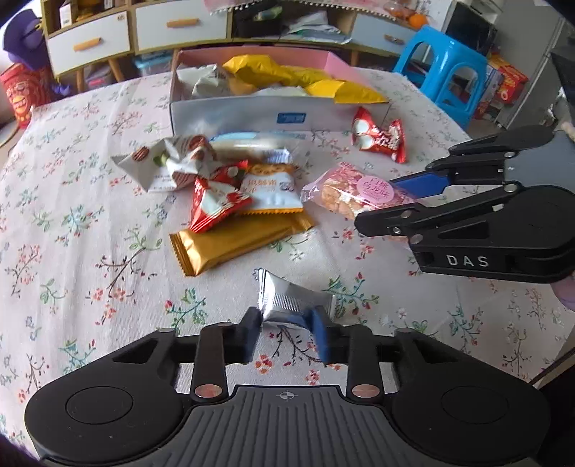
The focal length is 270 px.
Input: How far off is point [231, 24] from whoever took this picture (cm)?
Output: The depth is 76.4 centimetres.
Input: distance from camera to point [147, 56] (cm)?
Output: I'd say 79.3 centimetres.
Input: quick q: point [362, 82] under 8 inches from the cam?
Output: no
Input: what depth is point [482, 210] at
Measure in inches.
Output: Roughly 4.1 inches from the viewpoint.
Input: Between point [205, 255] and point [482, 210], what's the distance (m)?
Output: Looks like 0.171 metres.
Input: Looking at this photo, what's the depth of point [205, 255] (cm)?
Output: It's 18.1 centimetres away.
